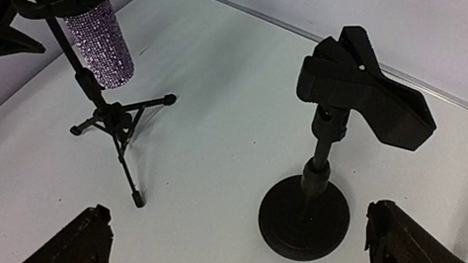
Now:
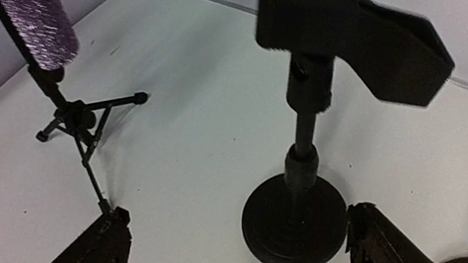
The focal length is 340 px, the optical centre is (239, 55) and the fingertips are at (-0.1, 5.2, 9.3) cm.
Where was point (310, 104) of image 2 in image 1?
[329, 135]
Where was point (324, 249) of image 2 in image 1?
[328, 242]
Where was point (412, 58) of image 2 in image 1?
[407, 121]
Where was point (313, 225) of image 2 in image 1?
[320, 222]
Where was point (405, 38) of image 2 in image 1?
[403, 108]
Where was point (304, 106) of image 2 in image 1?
[324, 135]
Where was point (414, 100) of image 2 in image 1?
[407, 146]
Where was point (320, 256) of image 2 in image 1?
[325, 248]
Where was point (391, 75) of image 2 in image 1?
[392, 128]
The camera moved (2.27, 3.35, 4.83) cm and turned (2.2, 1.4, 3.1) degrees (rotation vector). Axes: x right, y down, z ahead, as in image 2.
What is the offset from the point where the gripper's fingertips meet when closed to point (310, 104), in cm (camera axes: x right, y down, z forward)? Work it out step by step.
Match in image 1: (329, 135)
Lens distortion: too large to triangulate
Depth by eye ~ 17.1 cm
Right of the camera = (x - centre x) * depth / focal length = (310 - 239) * 17.1 / 340 = 3.6 cm
Down from the camera = (y - centre y) * depth / focal length = (104 - 55) * 17.1 / 340 = 2.5 cm
From the fingertips = (right, down, depth) - fingertips = (3.6, 2.5, 17.1) - (-0.1, 5.2, 9.3) = (3.7, -2.7, 7.8) cm
Between the fingers? no
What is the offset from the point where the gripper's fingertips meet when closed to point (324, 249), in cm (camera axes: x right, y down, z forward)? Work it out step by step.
Match in image 1: (328, 242)
Lens distortion: too large to triangulate
Depth by eye ~ 28.6 cm
Right of the camera ~ 8.2 cm
Down from the camera ~ 18.7 cm
From the fingertips = (right, down, depth) - fingertips = (8.2, 18.7, 28.6) - (-0.1, 5.2, 9.3) = (8.3, 13.5, 19.3) cm
Between the fingers? no
